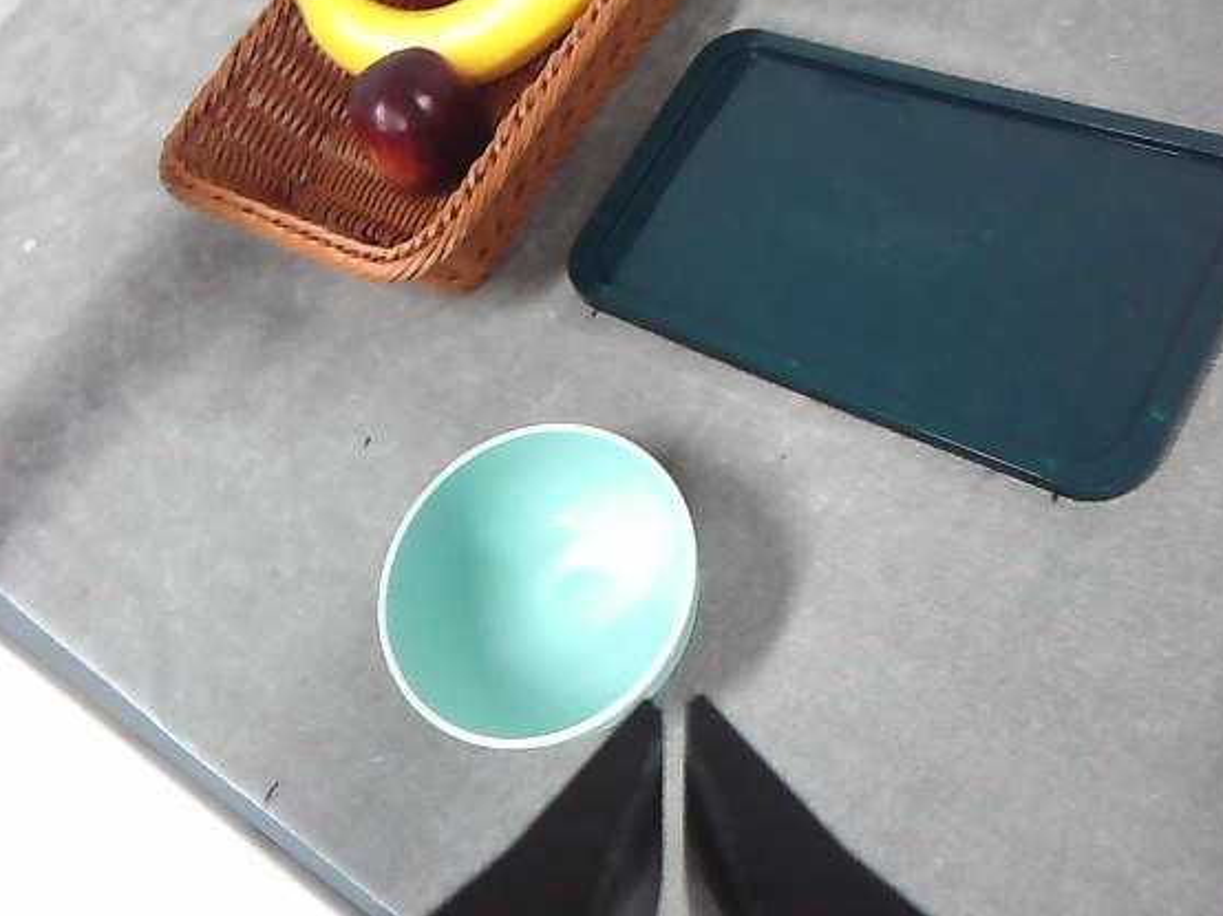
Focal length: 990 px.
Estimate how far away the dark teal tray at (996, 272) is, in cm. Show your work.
Physical span ≈ 26.7 cm
Opposite edges: (654, 121), (1215, 342)
Span in the image = √((1215 - 654)² + (342 - 121)²) = 603 px
Depth = focal length × physical span / span in the image = 990 × 26.7 / 603 = 43.8 cm
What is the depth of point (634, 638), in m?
0.39
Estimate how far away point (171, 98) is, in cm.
61.3
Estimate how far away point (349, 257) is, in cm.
42.8
